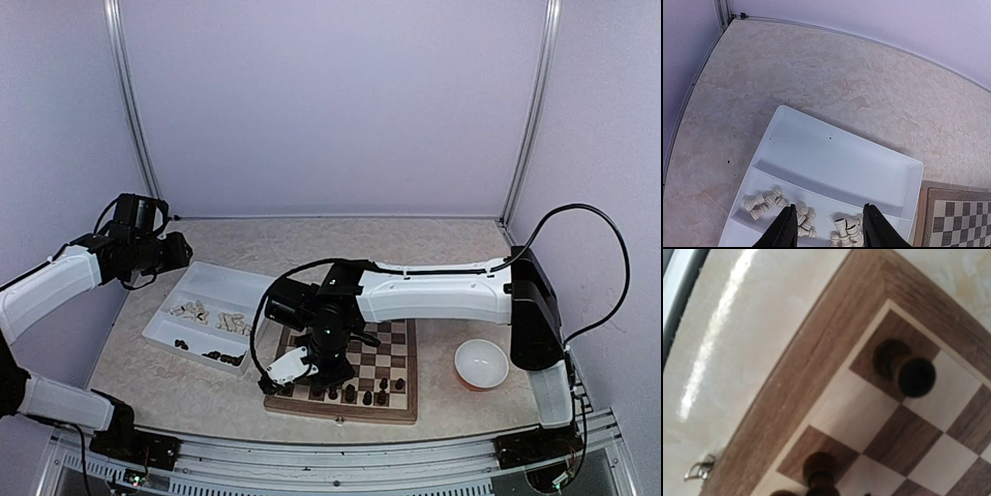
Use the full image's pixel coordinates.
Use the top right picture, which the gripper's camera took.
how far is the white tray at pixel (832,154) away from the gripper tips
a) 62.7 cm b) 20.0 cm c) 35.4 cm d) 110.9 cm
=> b)
